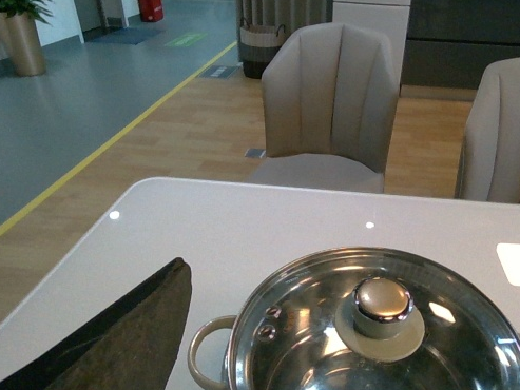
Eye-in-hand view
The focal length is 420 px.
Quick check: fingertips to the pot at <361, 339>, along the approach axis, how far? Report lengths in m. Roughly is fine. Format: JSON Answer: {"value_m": 0.15}
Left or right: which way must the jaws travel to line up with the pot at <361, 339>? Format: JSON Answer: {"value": "right"}
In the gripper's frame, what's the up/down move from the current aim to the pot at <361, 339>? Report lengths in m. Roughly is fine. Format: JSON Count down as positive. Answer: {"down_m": 0.20}
